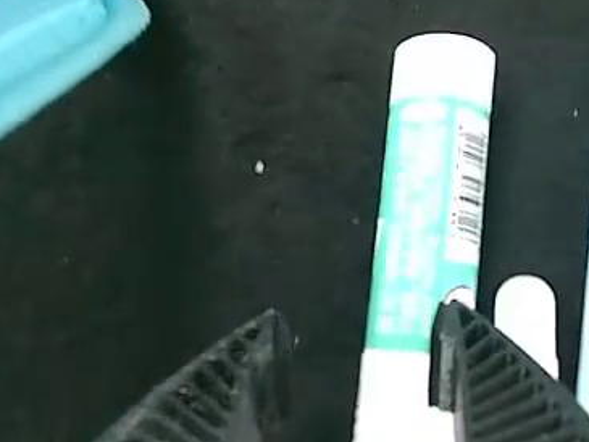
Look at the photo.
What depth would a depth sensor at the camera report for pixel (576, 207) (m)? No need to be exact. 0.15 metres
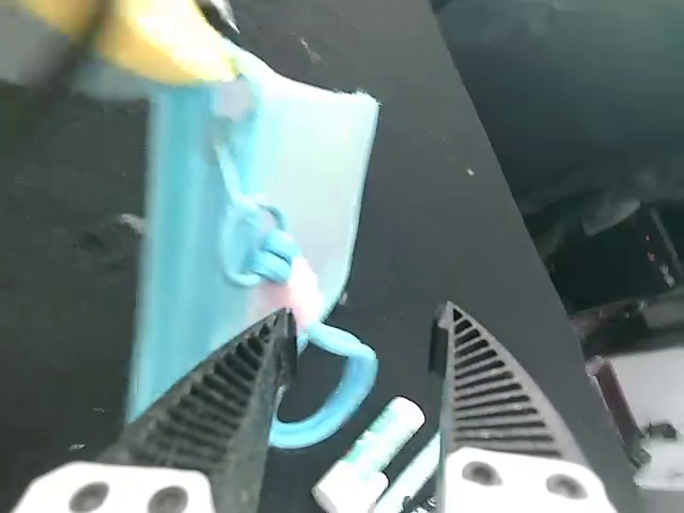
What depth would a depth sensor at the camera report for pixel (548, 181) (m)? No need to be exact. 0.70 metres
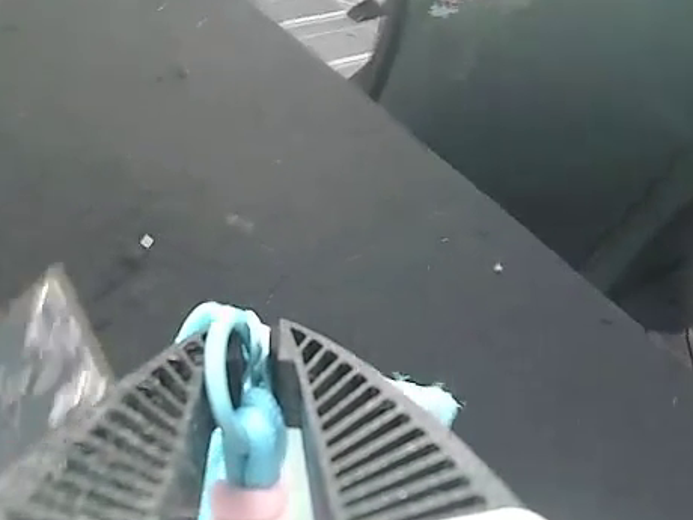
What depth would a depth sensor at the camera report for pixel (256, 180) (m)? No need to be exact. 0.48 metres
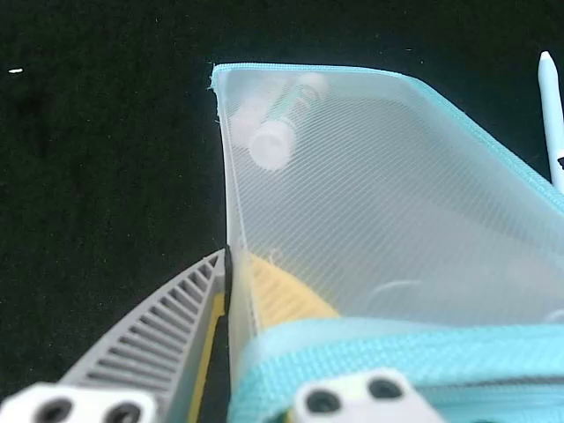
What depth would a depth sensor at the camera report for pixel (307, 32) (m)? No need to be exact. 0.26 metres
